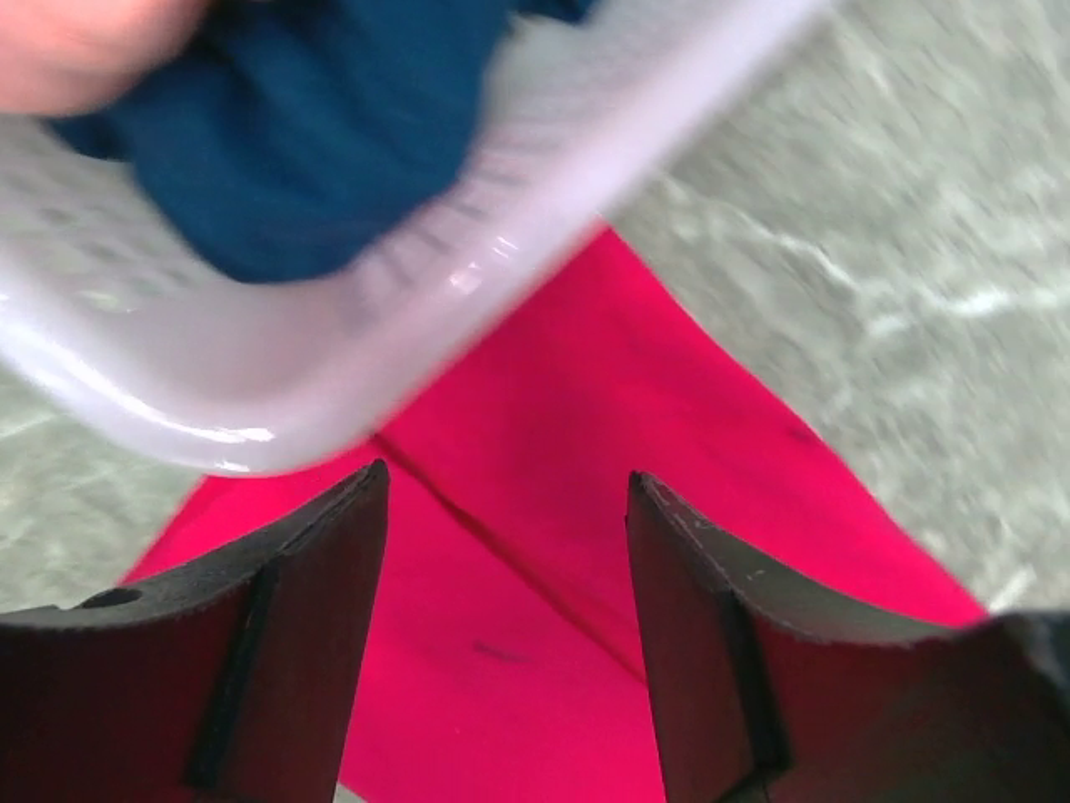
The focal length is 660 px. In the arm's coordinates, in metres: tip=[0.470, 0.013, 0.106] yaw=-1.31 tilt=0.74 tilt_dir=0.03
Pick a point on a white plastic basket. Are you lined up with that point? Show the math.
White plastic basket: pixel (335, 360)
Going straight down, the gripper lands at: (468, 415)
Gap right in the image ≈ -0.034 m
Gap up in the image ≈ 0.030 m
Image right, in the arm's axes = (cos(yaw), sin(yaw)) = (cos(-1.31), sin(-1.31)) = (0.258, -0.966)
Image up, in the arm's axes = (-sin(yaw), cos(yaw)) = (0.966, 0.258)
Move = gap right · image right + gap up · image up = -0.034 · (0.258, -0.966) + 0.030 · (0.966, 0.258) = (0.020, 0.041) m
Target = tip + move = (0.470, 0.013) + (0.020, 0.041) = (0.490, 0.054) m
Distance to move = √(0.020² + 0.041²) = 0.046 m
Lined up (within 0.02 m)? 0.046 ≥ 0.02, so no
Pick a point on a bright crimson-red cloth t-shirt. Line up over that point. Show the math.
Bright crimson-red cloth t-shirt: pixel (569, 552)
Going straight down, the gripper lands at: (468, 415)
Gap right in the image ≈ 0.038 m
Gap up in the image ≈ -0.054 m
Image right, in the arm's axes = (cos(yaw), sin(yaw)) = (cos(-1.31), sin(-1.31)) = (0.258, -0.966)
Image up, in the arm's axes = (-sin(yaw), cos(yaw)) = (0.966, 0.258)
Move = gap right · image right + gap up · image up = 0.038 · (0.258, -0.966) + (-0.054) · (0.966, 0.258) = (-0.042, -0.051) m
Target = tip + move = (0.470, 0.013) + (-0.042, -0.051) = (0.428, -0.038) m
Distance to move = √((-0.042)² + (-0.051)²) = 0.066 m
Lined up before moving (within 0.02 m)? 0.066 ≥ 0.02, so no
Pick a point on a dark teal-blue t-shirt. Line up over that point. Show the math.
Dark teal-blue t-shirt: pixel (301, 134)
Going straight down, the gripper lands at: (468, 415)
Gap right in the image ≈ -0.043 m
Gap up in the image ≈ 0.078 m
Image right, in the arm's axes = (cos(yaw), sin(yaw)) = (cos(-1.31), sin(-1.31)) = (0.258, -0.966)
Image up, in the arm's axes = (-sin(yaw), cos(yaw)) = (0.966, 0.258)
Move = gap right · image right + gap up · image up = -0.043 · (0.258, -0.966) + 0.078 · (0.966, 0.258) = (0.064, 0.062) m
Target = tip + move = (0.470, 0.013) + (0.064, 0.062) = (0.534, 0.075) m
Distance to move = √(0.064² + 0.062²) = 0.089 m
Lined up before moving (within 0.02 m)? 0.089 ≥ 0.02, so no
